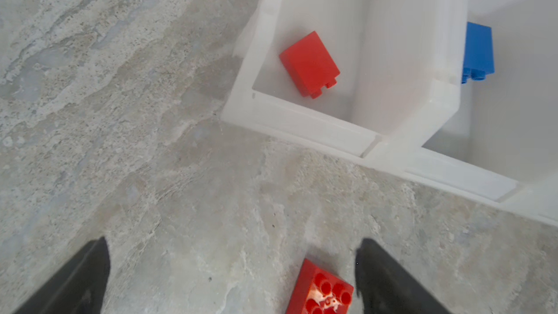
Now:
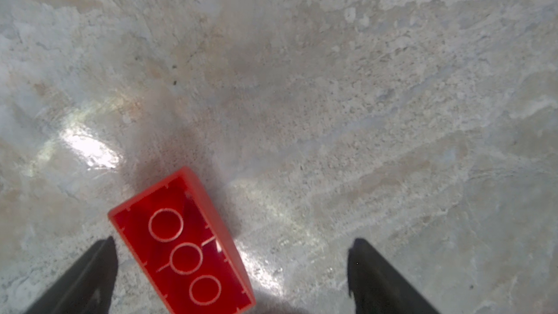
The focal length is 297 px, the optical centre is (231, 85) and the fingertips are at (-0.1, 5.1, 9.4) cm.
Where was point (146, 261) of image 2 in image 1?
out of view
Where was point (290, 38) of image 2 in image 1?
out of view
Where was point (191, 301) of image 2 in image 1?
out of view
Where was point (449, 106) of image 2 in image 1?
[114, 160]
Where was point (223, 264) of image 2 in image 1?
out of view
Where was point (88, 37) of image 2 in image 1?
out of view
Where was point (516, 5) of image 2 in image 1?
[128, 81]
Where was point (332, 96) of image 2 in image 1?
[17, 198]
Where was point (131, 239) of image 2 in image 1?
out of view
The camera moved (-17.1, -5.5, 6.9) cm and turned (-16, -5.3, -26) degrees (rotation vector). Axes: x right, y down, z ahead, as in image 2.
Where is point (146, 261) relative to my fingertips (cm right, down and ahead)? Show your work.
Match in image 1: out of view, so can't triangulate
Depth by eye ≈ 11.7 cm
Right of the camera ≈ -3.4 cm
Down from the camera ≈ 6.5 cm
Offset = (right, down, depth) - fingertips = (-3.4, 6.5, 11.7) - (-0.1, 5.1, 9.4) = (-3.3, 1.4, 2.3) cm
If I closed now, would that point be between the fingertips? no
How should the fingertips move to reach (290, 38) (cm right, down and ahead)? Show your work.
Match in image 1: out of view, so can't triangulate
Depth by eye ≈ 13.1 cm
Right of the camera ≈ 2.6 cm
Down from the camera ≈ -1.9 cm
Offset = (right, down, depth) - fingertips = (2.6, -1.9, 13.1) - (-0.1, 5.1, 9.4) = (2.7, -7.0, 3.7) cm
If I closed now, would that point be between the fingertips? no
